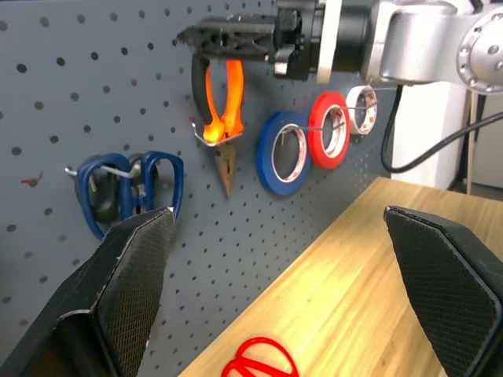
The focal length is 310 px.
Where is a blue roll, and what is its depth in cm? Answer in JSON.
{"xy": [284, 121], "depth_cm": 38.5}
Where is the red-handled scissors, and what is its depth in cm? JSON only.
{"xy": [241, 363], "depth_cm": 35.7}
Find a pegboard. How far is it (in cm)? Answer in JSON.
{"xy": [95, 72], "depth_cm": 23.2}
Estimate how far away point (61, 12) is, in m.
0.208
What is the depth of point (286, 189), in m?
0.422
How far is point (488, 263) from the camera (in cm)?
6.6
